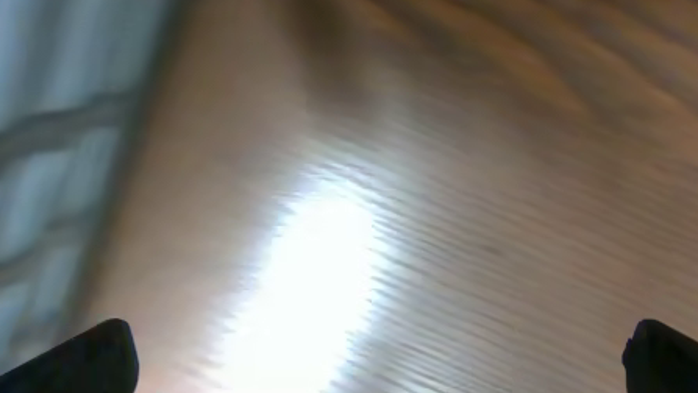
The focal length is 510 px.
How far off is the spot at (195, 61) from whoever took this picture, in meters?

0.171 m

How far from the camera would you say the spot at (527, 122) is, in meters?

0.162 m

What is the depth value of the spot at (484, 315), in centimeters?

18.3 cm

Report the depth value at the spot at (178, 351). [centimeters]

20.5 cm

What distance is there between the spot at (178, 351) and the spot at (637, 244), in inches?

6.9 in

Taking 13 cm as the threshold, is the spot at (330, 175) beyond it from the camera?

yep

